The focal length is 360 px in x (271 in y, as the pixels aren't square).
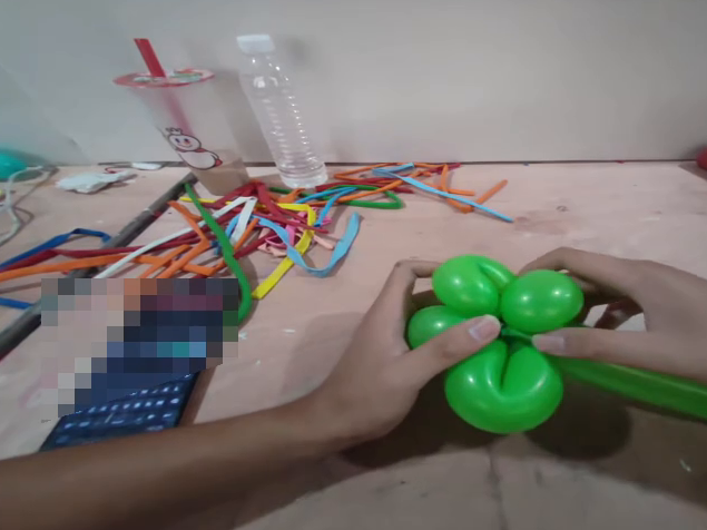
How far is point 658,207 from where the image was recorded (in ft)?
1.260

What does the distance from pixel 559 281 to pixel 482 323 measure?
0.056 m

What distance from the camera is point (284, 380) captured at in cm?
29.1

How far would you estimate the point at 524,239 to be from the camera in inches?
14.47

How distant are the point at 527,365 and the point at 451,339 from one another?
1.74 inches

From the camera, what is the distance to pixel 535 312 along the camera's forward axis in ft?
0.599

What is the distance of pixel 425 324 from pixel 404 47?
2.221 ft

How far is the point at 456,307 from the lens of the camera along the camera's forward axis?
0.201 metres

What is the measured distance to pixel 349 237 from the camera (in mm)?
411

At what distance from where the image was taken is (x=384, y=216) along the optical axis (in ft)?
1.437

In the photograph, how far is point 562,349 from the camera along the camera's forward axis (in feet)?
0.563

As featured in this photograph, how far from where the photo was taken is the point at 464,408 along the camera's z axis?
0.178 metres

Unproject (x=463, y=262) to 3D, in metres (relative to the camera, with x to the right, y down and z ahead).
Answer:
(0.066, -0.002, 0.207)

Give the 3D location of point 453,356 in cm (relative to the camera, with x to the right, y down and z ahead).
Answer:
(5.0, 6.0, 17.7)

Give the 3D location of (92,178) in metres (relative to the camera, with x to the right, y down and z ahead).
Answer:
(-0.351, -0.165, 0.573)

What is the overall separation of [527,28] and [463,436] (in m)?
0.804
